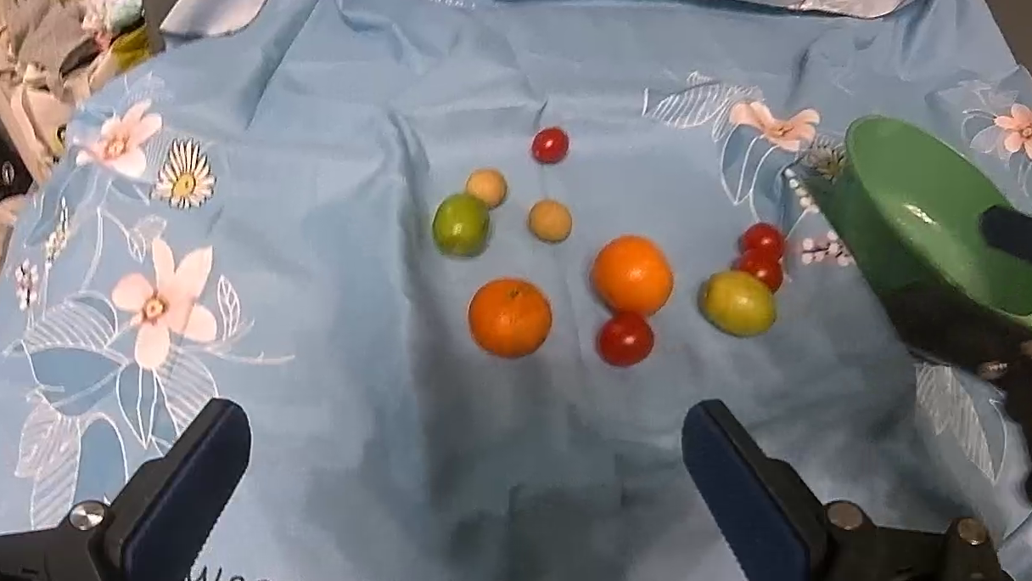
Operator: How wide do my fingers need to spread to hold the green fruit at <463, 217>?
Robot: 3.3 cm
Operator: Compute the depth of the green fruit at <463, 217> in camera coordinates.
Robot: 29.7 cm
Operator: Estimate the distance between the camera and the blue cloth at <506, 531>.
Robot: 17.9 cm
